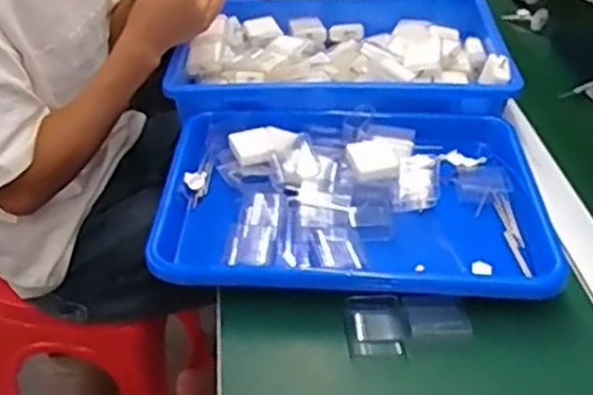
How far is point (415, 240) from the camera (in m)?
0.590
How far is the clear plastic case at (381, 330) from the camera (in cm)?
52.1
